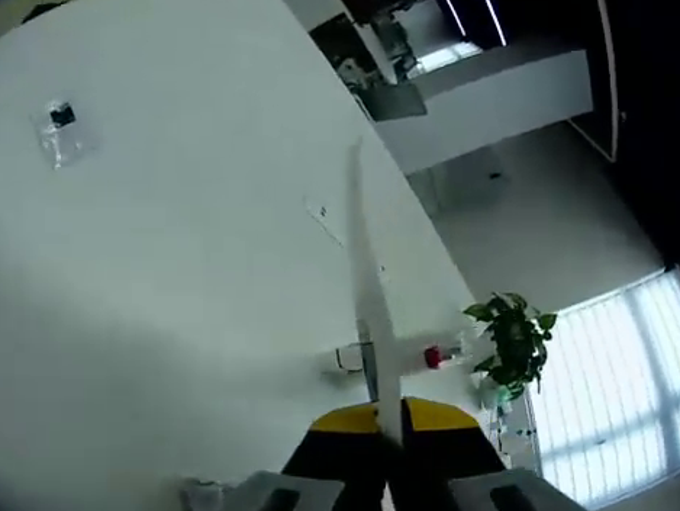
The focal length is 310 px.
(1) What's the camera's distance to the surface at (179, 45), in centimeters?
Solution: Somewhere near 28.7 cm.
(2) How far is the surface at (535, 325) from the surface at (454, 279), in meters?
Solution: About 0.447 m.
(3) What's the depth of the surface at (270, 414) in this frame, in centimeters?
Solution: Looks like 26.1 cm.
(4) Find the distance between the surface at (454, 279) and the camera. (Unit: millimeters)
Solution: It's 1308 mm away.
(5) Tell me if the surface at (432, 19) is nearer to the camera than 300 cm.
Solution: No
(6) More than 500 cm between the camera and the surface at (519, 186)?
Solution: No
